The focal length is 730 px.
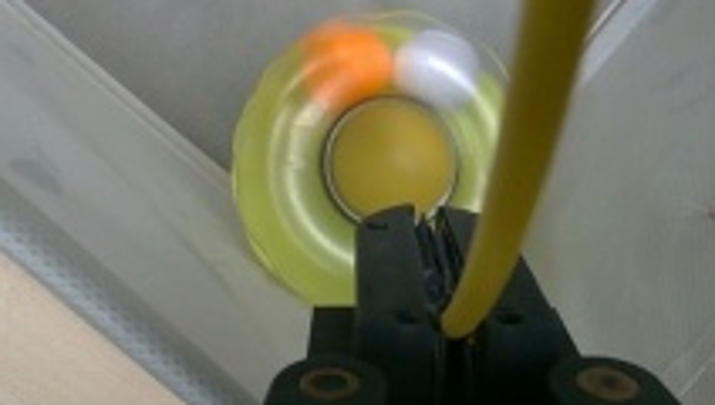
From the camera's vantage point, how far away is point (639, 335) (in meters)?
0.147

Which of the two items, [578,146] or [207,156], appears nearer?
[578,146]

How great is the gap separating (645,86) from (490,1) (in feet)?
0.246

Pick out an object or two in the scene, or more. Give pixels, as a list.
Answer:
- yellow cord (558, 21)
- yellow ring toy (278, 200)

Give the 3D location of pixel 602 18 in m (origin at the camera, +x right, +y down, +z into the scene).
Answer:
(0.095, -0.071, 0.284)

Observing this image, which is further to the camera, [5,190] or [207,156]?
[207,156]

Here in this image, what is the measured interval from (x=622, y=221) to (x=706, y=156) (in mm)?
26

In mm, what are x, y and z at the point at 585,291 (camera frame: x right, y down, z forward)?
(55, 22, 176)

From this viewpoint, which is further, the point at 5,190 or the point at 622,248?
the point at 622,248

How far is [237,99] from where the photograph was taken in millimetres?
280

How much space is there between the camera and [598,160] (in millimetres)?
224

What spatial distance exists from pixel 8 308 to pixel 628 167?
234 mm

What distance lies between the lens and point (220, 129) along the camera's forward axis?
0.281 m

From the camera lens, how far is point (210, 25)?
276mm

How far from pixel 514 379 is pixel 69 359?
0.253 meters

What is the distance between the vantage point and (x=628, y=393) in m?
0.071

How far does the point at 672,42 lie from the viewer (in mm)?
239

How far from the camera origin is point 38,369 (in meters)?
0.290
